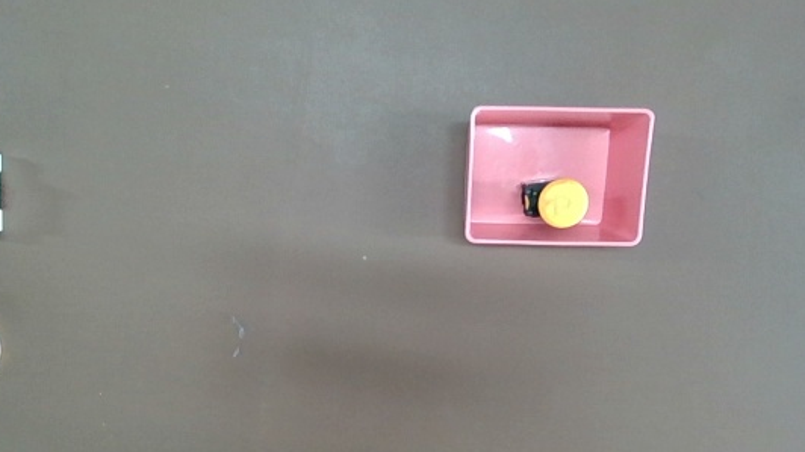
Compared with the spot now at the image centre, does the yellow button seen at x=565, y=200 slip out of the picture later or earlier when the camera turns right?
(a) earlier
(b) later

(b) later

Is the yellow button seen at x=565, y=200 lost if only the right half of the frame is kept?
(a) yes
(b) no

(b) no

